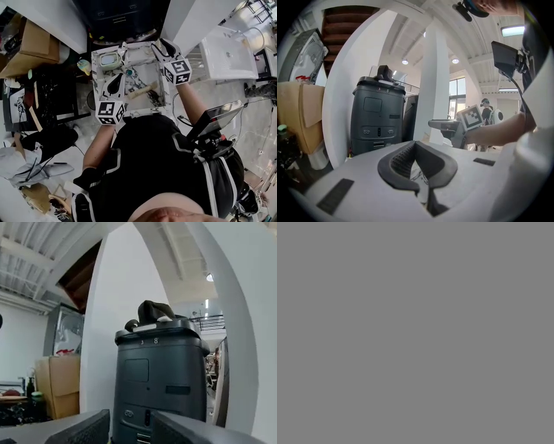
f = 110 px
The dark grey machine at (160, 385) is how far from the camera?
around 498 mm
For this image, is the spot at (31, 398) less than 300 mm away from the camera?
no
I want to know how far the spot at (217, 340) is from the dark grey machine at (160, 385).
around 5833 mm
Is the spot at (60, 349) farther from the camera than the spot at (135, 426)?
yes
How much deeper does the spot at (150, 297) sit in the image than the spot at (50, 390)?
around 1409 mm
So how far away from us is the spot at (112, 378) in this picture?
around 847 mm
